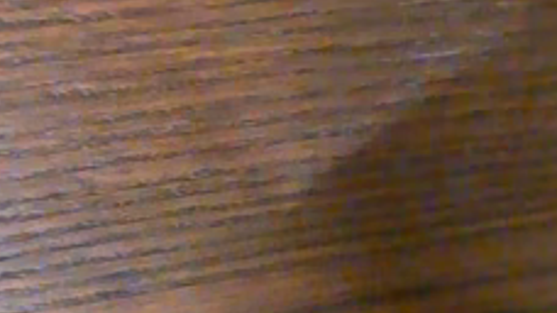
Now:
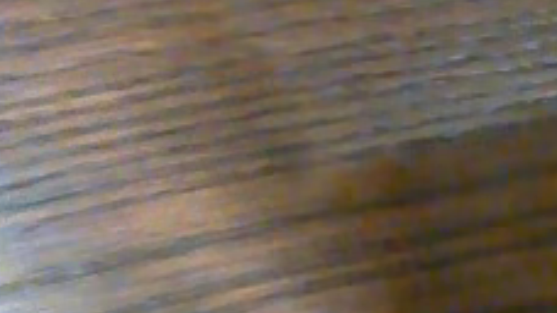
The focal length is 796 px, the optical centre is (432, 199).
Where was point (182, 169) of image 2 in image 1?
[11, 294]
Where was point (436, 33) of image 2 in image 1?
[268, 168]
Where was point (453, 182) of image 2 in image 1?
[290, 307]
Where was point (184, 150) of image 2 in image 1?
[14, 276]
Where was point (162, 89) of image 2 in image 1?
out of view
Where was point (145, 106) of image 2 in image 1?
out of view
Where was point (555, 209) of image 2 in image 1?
out of view
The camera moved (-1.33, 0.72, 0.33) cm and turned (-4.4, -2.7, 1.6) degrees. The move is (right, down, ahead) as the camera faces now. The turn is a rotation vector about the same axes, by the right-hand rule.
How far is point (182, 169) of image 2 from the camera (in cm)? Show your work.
Same point in image 1: (11, 294)
Lens distortion: small
Corrected for the turn = (11, 294) rotated by (4.4, 2.7, -1.6) degrees = (62, 242)
Disparity in x = 62 − 182 = -120 px
Pixels from centre = 62 − 432 = -370 px
Depth = (focal length × move right − pixels from centre × move ahead) / disparity = (796 × (-1.33) − (-370) × 0.33) / (-120) = (-1058.68 − (-122.1)) / (-120) = -936.58 / (-120) = 7.8 cm
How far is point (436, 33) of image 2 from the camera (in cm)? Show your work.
Same point in image 1: (268, 168)
Lens distortion: small
Corrected for the turn = (268, 168) rotated by (4.4, 2.7, -1.6) degrees = (304, 111)
Disparity in x = 304 − 436 = -132 px
Pixels from centre = 304 − 432 = -128 px
Depth = (focal length × move right − pixels from centre × move ahead) / disparity = (796 × (-1.33) − (-128) × 0.33) / (-132) = (-1058.68 − (-42.24)) / (-132) = -1016.44 / (-132) = 7.7 cm
